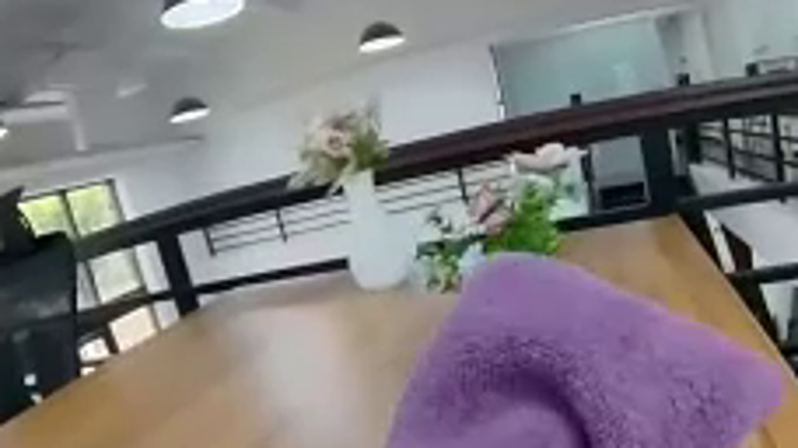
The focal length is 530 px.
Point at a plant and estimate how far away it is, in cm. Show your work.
Position in the image: (348, 141)
Endpoints: (300, 157), (382, 138)
Size in the image = sqrt((382 - 300)^2 + (157 - 138)^2) = 84 px
Actual size: about 13.3 cm
Distance from the camera = focal length * actual size / size in the image = 530 * 13.3 / 84 = 83.9 cm
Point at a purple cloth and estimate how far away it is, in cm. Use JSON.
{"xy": [565, 407], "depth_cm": 10.6}
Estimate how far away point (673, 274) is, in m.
0.639
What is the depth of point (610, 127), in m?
0.989
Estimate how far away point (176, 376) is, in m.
0.691
